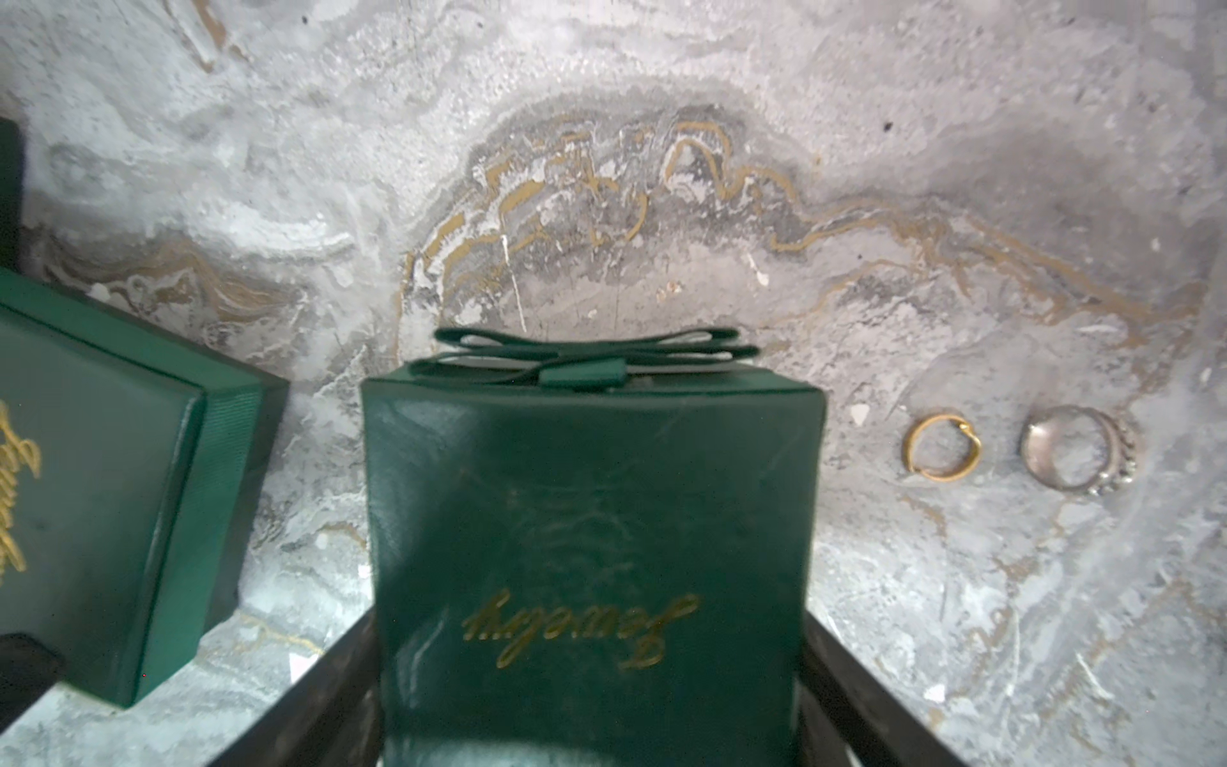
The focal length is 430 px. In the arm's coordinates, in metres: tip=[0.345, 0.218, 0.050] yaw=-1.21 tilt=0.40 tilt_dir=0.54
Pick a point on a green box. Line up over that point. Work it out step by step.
Green box: pixel (138, 424)
Where the gripper would land: (601, 539)
Error right in the image ≈ -0.110 m
Error up in the image ≈ 0.038 m
Image right, in the arm's axes = (cos(yaw), sin(yaw)) = (cos(-1.21), sin(-1.21)) = (0.353, -0.936)
Image up, in the arm's axes = (-sin(yaw), cos(yaw)) = (0.936, 0.353)
Move = error right · image right + error up · image up = -0.110 · (0.353, -0.936) + 0.038 · (0.936, 0.353) = (-0.003, 0.116) m
New position = tip + move = (0.345, 0.218) + (-0.003, 0.116) = (0.342, 0.334) m
Distance to move = √((-0.003)² + 0.116²) = 0.116 m
Lined up to begin with (within 0.02 m)? 0.116 ≥ 0.02, so no
